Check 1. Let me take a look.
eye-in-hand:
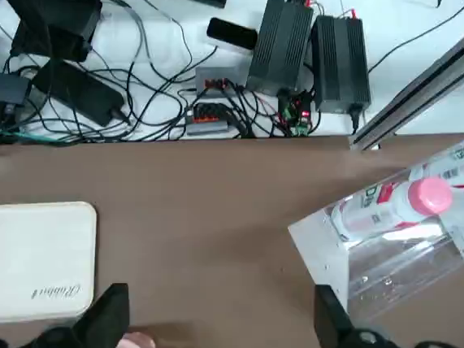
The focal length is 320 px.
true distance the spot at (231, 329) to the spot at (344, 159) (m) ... 0.459
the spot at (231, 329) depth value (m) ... 0.615
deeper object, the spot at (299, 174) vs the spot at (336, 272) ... spot at (299, 174)
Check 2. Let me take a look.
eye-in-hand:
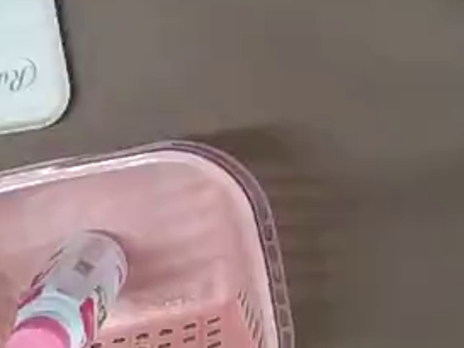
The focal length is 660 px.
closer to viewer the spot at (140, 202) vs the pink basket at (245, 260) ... pink basket at (245, 260)
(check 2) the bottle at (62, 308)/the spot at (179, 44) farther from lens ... spot at (179, 44)
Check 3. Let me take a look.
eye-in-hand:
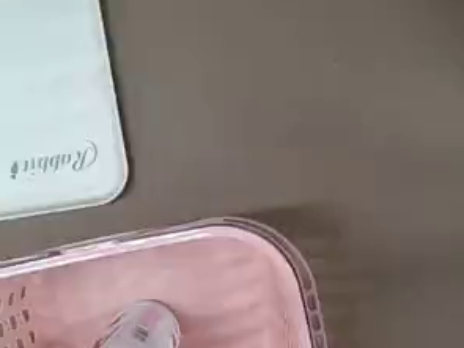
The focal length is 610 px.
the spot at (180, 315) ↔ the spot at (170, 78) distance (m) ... 0.228
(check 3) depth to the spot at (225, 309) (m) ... 0.590
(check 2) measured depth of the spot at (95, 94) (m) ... 0.583
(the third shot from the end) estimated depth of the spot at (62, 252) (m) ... 0.627
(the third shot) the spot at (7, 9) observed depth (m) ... 0.592
